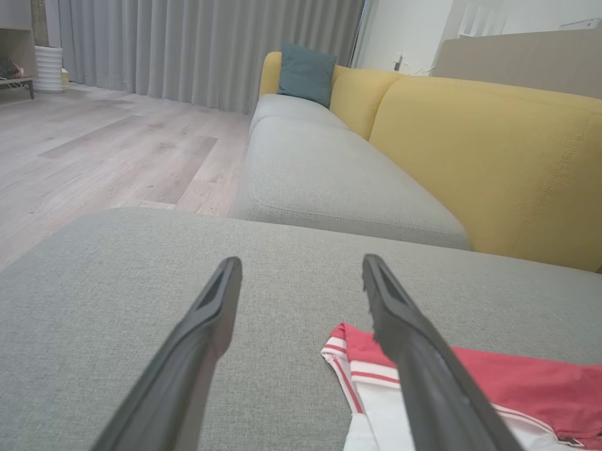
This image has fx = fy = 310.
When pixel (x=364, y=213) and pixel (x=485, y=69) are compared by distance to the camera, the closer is pixel (x=364, y=213).
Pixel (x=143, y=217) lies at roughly 440 mm from the camera.
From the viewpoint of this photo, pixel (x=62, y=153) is 1515 mm away.
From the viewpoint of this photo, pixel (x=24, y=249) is 845 mm away.
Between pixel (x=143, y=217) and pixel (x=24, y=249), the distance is 700 mm.
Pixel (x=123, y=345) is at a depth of 239 mm.
